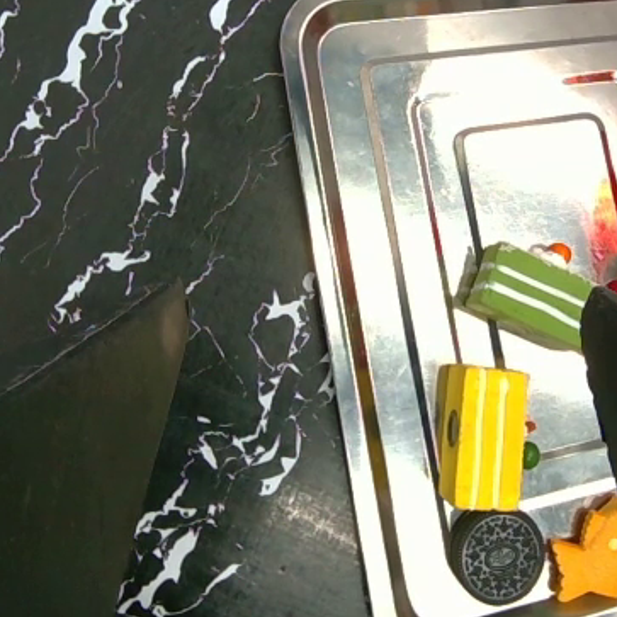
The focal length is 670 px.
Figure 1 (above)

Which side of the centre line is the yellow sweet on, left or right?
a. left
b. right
b.
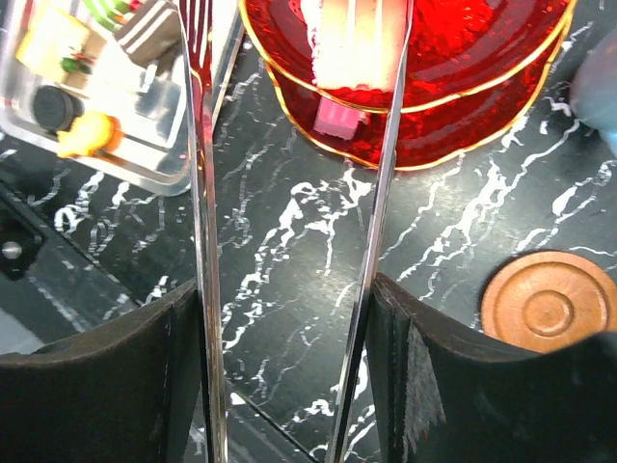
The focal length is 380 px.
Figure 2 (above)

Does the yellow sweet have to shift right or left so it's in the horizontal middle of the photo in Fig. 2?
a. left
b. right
b.
